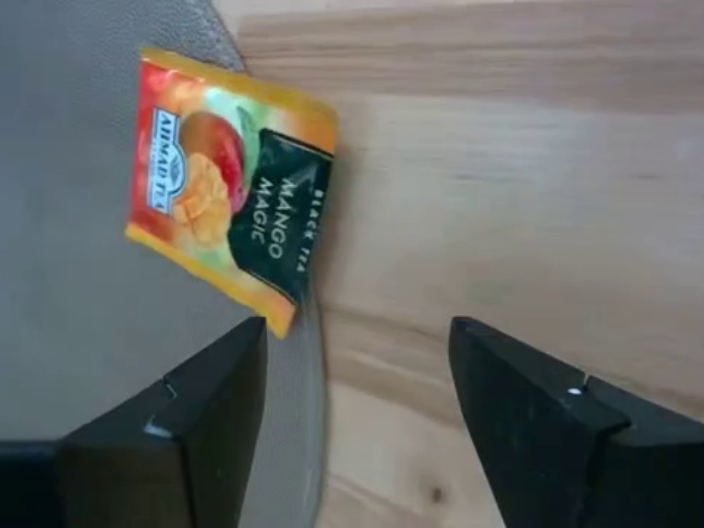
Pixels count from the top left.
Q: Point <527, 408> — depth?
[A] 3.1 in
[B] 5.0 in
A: A
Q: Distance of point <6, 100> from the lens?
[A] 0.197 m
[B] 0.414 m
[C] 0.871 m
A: A
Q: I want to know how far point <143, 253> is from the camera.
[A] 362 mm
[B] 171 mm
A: B
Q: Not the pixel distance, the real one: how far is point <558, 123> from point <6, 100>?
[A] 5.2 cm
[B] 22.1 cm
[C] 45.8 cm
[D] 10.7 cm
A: B
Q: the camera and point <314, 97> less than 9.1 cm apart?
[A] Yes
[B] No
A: B
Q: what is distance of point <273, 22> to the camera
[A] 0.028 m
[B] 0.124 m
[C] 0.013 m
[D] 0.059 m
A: B
